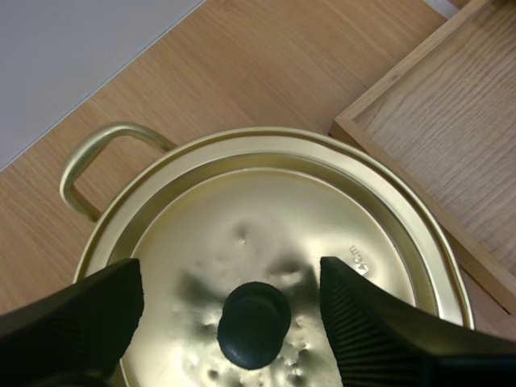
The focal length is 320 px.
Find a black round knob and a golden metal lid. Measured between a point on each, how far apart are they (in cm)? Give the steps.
Black round knob: pixel (254, 325), depth ≈ 10.6 cm
Golden metal lid: pixel (266, 213), depth ≈ 14.2 cm
Offset in the image plane ≈ 3.6 cm
Depth offset = 14.2 − 10.6 = 3.6 cm
Total distance = √(offset in the image plane² + depth offset²) = √(3.6² + 3.6²) = 5.1 cm
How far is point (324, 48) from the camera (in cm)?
23.2
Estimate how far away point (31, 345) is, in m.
0.064
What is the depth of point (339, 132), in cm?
20.2
